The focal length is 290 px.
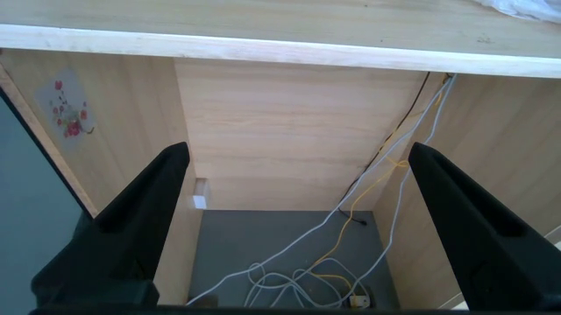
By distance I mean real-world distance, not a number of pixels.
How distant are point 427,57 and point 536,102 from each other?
20.87 inches

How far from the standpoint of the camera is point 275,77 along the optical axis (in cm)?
79.7

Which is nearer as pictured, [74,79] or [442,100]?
[74,79]

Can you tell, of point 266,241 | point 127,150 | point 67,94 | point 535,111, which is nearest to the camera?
point 67,94

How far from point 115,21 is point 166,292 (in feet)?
2.424

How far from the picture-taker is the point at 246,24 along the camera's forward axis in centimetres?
24.0

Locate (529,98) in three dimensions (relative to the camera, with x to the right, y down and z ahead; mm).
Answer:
(497, -135, 601)

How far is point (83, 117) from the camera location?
0.363 metres

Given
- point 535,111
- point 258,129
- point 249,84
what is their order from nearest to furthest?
point 535,111 < point 249,84 < point 258,129

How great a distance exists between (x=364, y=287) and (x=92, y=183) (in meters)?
0.977

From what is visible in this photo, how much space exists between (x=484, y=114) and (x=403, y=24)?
1.825ft

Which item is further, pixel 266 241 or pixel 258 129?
pixel 266 241

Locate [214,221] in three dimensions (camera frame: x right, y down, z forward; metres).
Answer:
(-0.270, 0.228, 1.182)

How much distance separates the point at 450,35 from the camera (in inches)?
10.53

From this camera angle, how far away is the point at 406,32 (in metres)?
0.259

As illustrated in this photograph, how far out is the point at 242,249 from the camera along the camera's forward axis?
1.122 metres

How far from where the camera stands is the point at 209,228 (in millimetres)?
1160

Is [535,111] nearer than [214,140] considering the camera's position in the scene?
Yes

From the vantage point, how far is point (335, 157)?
1.035 metres

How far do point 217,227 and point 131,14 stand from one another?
1012mm

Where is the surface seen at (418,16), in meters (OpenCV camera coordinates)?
(0.140, -0.153, 0.303)

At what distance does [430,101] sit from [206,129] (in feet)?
2.155

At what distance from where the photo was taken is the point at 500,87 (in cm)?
66.2
